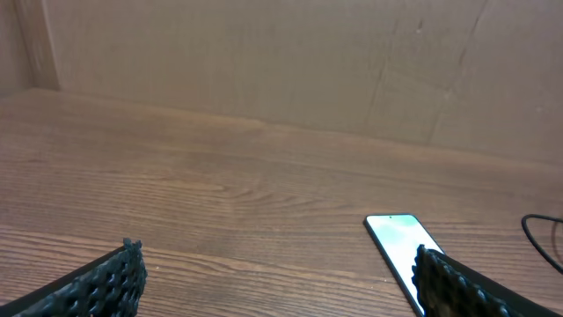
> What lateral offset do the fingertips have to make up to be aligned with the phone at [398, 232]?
Right: 145 millimetres.
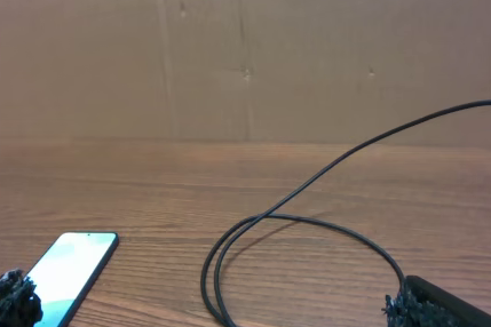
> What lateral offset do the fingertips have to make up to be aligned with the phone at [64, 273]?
Left: 157 millimetres.
